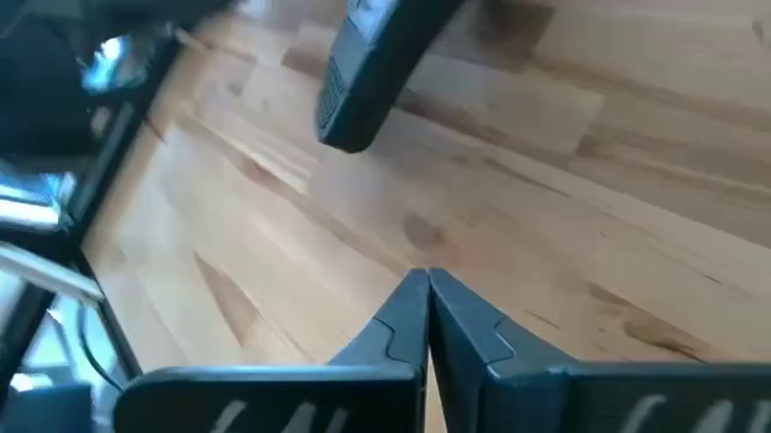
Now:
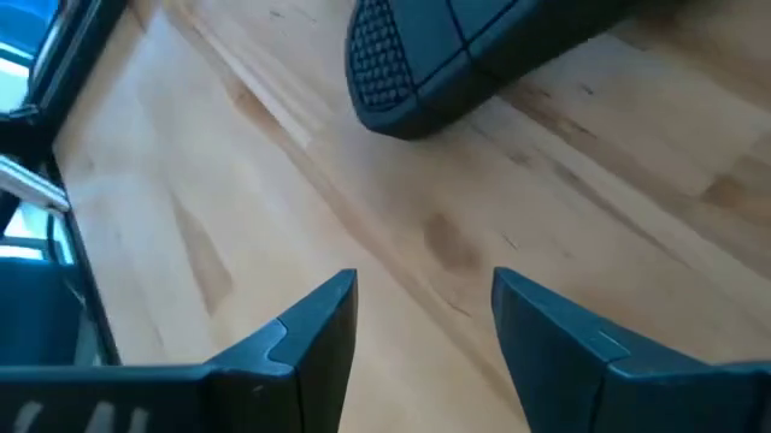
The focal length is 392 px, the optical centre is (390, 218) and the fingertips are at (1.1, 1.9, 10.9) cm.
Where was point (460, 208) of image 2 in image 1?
[422, 203]
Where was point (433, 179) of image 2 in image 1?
[400, 188]
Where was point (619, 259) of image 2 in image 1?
[538, 209]
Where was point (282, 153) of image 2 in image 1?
[287, 202]
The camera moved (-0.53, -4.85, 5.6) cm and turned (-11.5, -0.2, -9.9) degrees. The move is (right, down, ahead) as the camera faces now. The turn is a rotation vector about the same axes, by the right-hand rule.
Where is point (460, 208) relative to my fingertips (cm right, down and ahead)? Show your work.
In image 1: (422, 203)
Lens distortion: small
Corrected for the turn = (422, 203) rotated by (11.5, 0.2, 9.9) degrees = (433, 129)
Shift in y = 129 − 208 = -79 px
Pixels from centre = 129 − 218 = -89 px
Depth = (focal length × move down − pixels from centre × move ahead) ÷ shift = (392 × (-4.85) − (-89) × 5.6) ÷ (-79) = (-1901.2 − (-498.4)) ÷ (-79) = -1402.8 ÷ (-79) = 17.8 cm
Right of the camera = (x − centre x) × depth ÷ focal length = (460 − 390) × 17.8 ÷ 392 = 3.2 cm
Down from the camera = (y − centre y) × depth ÷ focal length = (208 − 218) × 17.8 ÷ 392 = -0.5 cm
From the fingertips = (right, down, depth) − fingertips = (3.2, -0.5, 17.8) − (1.1, 1.9, 10.9) = (2.1, -2.4, 6.9) cm
Would closing now pinch that exact spot? no
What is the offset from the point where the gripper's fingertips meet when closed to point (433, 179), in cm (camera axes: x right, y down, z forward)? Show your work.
In image 1: (400, 188)
Lens distortion: small
Corrected for the turn = (400, 188) rotated by (11.5, 0.2, 9.9) degrees = (414, 109)
Shift in y = 109 − 179 = -70 px
Pixels from centre = 109 − 218 = -109 px
Depth = (focal length × move down − pixels from centre × move ahead) ÷ shift = (392 × (-4.85) − (-109) × 5.6) ÷ (-70) = (-1901.2 − (-610.4)) ÷ (-70) = -1290.8 ÷ (-70) = 18.4 cm
Right of the camera = (x − centre x) × depth ÷ focal length = (433 − 390) × 18.4 ÷ 392 = 2.0 cm
Down from the camera = (y − centre y) × depth ÷ focal length = (179 − 218) × 18.4 ÷ 392 = -1.8 cm
From the fingertips = (right, down, depth) − fingertips = (2.0, -1.8, 18.4) − (1.1, 1.9, 10.9) = (0.9, -3.7, 7.5) cm
Would closing now pinch that exact spot? no
